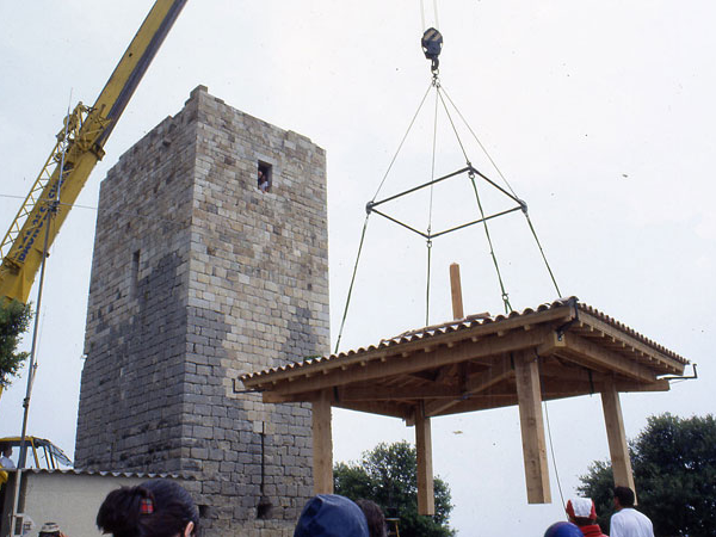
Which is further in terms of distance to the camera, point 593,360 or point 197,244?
point 197,244

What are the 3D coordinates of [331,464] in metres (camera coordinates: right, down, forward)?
(-0.33, 2.41, 8.19)

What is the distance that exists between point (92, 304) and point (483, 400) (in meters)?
9.21

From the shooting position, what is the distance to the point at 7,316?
10852 millimetres

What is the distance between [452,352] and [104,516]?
18.8 ft

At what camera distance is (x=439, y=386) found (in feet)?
31.1

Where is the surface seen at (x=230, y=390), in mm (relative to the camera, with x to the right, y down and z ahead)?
(-2231, 2145, 11703)

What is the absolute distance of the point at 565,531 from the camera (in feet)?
9.55

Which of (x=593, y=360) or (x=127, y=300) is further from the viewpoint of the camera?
(x=127, y=300)

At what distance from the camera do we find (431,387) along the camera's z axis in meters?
9.54

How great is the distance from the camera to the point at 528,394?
6.71 m

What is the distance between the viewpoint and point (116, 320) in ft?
44.8

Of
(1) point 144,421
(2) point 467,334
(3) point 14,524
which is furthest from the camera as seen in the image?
(1) point 144,421

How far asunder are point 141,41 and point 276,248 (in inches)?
224

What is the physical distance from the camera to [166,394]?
11449mm

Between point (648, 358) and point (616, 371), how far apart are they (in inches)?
15.8

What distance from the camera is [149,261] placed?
1310 cm

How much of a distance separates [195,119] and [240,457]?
646 cm

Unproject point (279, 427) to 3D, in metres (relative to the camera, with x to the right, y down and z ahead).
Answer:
(-1.43, 2.91, 12.21)

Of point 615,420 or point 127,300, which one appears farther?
point 127,300

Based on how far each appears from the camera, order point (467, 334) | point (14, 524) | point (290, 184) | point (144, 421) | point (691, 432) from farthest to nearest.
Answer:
point (691, 432)
point (290, 184)
point (144, 421)
point (14, 524)
point (467, 334)

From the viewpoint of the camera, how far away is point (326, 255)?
47.1ft

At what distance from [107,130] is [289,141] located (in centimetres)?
399
